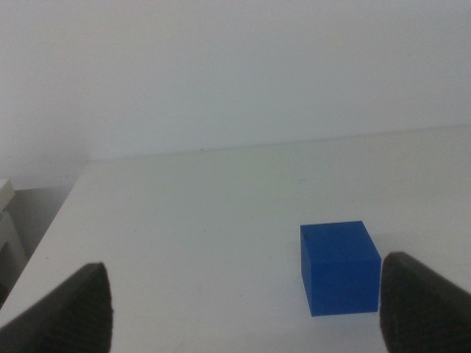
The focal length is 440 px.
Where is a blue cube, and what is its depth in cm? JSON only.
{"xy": [340, 267], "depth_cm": 32.6}
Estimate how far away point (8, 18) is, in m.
0.565
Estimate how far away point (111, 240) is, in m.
0.473
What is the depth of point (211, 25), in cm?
57.6
